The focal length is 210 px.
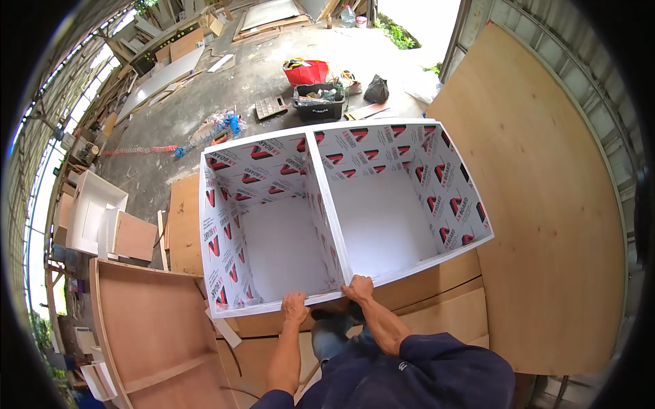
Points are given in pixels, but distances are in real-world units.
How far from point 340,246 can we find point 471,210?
2.541ft

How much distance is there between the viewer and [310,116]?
1707mm

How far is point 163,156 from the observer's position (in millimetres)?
1736

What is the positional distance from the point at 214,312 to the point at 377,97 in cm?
203.9

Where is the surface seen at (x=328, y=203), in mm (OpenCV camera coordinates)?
(-1, -49, 804)

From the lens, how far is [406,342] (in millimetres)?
332

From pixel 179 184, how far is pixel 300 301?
1.791 metres

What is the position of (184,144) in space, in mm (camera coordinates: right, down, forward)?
(-1554, -779, 1786)

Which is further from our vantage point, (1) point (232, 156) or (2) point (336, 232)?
(1) point (232, 156)

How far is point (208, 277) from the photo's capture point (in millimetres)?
671

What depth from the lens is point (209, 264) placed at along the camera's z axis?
70.5 cm

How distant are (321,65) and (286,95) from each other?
479 mm

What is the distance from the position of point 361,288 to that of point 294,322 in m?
0.240

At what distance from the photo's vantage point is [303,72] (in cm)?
166.2

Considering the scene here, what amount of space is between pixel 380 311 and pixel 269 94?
2.289 m

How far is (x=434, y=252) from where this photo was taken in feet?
4.319

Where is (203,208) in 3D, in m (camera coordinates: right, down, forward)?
(-0.523, -0.033, 0.766)

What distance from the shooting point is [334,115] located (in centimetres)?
173.1

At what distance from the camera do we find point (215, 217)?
0.874 meters
